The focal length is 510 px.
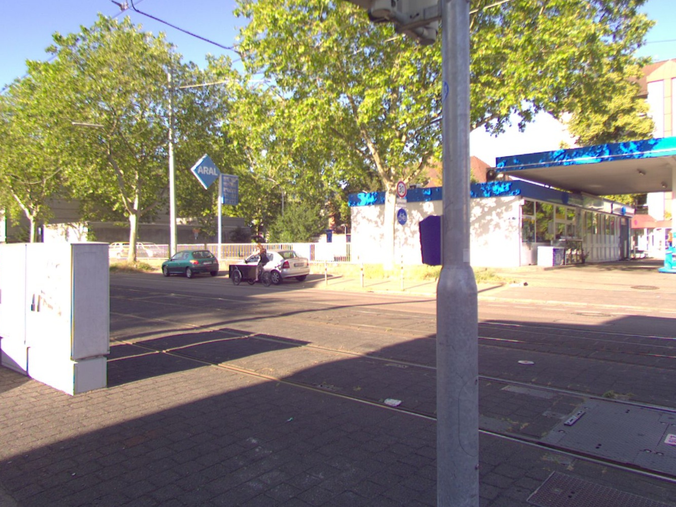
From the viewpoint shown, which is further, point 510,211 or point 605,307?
point 510,211

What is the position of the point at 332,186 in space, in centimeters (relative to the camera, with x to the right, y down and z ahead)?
(-80, -859, 6593)

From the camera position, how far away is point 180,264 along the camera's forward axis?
2597 cm

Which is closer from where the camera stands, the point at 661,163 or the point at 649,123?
the point at 661,163

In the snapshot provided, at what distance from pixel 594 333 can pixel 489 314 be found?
9.45ft

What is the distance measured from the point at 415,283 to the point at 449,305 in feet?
21.4

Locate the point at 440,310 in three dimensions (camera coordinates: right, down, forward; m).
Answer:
(2.23, 1.21, 11.19)

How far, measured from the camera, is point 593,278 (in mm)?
18697

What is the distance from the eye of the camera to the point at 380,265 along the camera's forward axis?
22.6 m

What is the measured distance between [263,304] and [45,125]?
2291cm

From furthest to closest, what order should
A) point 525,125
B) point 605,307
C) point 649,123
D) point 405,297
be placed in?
point 649,123 → point 525,125 → point 405,297 → point 605,307

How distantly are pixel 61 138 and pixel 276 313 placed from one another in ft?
86.4

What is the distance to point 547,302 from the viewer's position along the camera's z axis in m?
14.3

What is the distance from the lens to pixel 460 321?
929cm

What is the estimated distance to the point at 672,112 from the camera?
50087 millimetres

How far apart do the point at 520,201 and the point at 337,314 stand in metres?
15.5

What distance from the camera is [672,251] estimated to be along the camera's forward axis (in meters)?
42.9

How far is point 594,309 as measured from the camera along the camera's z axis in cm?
1242

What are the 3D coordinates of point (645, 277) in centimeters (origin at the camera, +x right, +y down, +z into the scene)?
(1141, 86, 1927)

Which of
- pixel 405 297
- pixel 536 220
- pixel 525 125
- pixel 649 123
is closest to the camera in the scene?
pixel 405 297

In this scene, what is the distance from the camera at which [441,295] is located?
1649 centimetres

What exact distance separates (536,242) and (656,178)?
7912mm
